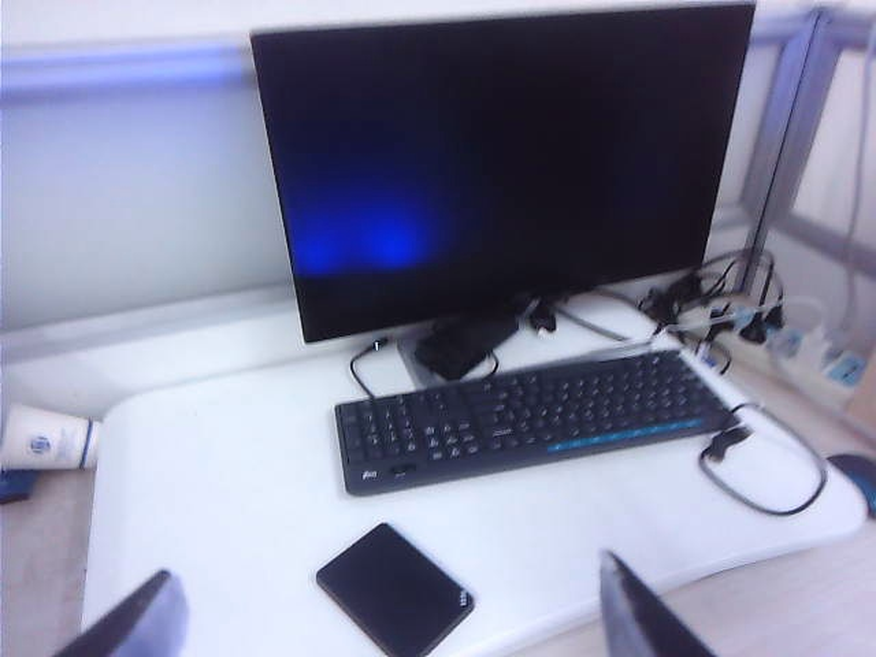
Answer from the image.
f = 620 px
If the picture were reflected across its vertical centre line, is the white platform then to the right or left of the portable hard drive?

Right

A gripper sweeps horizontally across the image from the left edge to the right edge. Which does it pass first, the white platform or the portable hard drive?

The white platform

